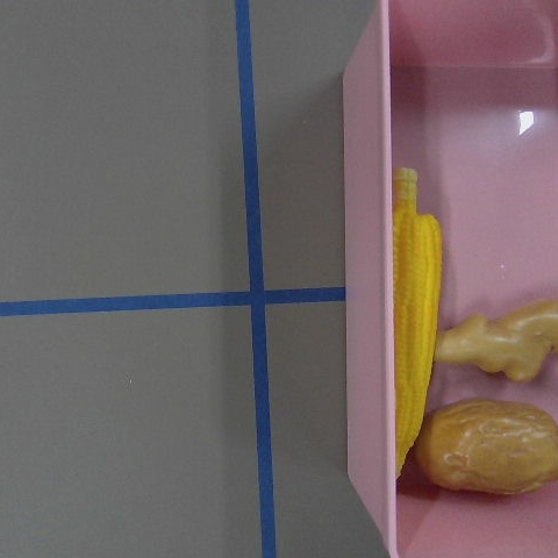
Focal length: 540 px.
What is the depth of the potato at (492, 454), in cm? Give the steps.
Real span: about 5.7 cm
Edge pixels: (489, 491), (498, 401)
Span in pixels = sqrt((498 - 489)^2 + (491 - 401)^2) = 90 px
Depth = focal length * real span / span in pixels = 540 * 5.7 / 90 = 34.2 cm
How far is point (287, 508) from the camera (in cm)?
38.2
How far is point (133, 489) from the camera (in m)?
0.378
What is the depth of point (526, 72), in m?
0.391
